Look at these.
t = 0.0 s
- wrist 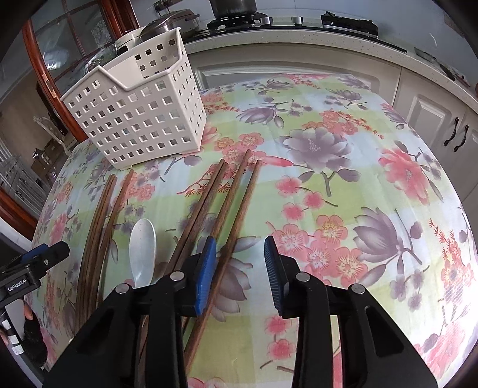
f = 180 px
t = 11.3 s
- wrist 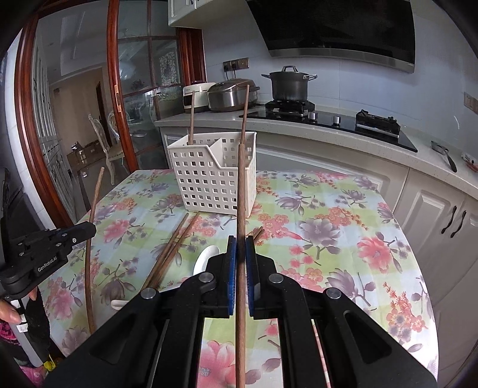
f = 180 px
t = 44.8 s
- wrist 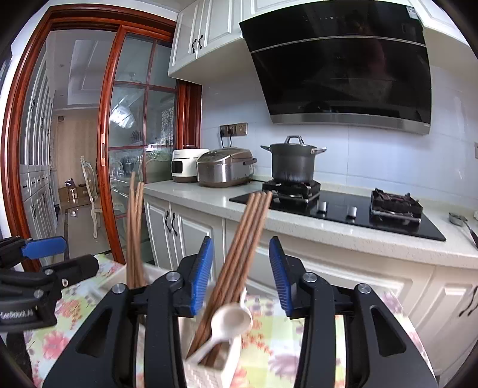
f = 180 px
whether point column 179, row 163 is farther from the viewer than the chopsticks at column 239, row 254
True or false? True
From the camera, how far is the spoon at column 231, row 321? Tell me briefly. 13.9 centimetres.
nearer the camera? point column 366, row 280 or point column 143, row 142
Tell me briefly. The closer one is point column 366, row 280.
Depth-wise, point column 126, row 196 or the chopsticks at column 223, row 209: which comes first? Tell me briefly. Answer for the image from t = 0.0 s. It looks like the chopsticks at column 223, row 209 is nearer.
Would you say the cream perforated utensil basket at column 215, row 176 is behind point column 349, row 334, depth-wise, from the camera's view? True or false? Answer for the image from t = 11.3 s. True
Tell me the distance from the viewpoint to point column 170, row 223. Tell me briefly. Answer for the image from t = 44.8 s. Approximately 95.2 centimetres.
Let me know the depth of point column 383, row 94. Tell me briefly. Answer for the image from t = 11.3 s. 69.5 centimetres or so.
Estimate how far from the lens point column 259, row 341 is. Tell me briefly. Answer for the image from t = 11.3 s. It's about 16.5 centimetres away.
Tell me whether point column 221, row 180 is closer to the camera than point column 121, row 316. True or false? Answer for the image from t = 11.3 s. False
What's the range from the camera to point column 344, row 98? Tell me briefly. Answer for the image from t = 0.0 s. Roughly 24.0 centimetres.
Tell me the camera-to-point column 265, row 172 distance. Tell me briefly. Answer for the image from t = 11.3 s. 51.3 centimetres from the camera.
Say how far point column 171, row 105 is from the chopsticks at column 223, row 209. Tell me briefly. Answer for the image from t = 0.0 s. ~11.5 centimetres
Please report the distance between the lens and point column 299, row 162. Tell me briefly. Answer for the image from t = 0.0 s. I'd say 17.8 centimetres.
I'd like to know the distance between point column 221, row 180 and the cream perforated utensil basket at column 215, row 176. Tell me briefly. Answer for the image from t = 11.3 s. The distance is about 1.2 centimetres.
